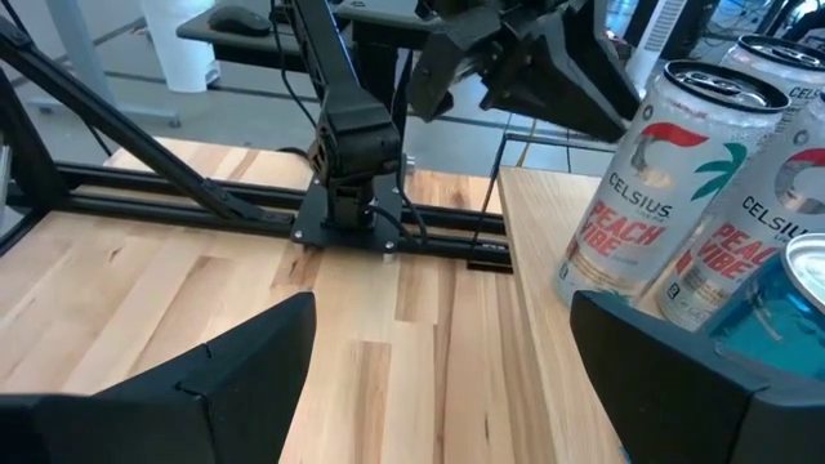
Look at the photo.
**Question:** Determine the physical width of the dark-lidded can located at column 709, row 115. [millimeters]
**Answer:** Approx. 54 mm

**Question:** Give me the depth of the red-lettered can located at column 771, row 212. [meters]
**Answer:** Approx. 0.215 m

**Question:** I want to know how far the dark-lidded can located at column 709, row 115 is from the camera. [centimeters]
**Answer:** Approx. 18.3 cm

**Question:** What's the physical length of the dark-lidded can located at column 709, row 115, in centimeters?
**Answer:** Approx. 15.5 cm

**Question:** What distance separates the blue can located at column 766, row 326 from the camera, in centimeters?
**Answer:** Approx. 14.3 cm

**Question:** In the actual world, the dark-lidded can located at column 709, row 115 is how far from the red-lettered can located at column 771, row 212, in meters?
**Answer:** Approx. 0.077 m

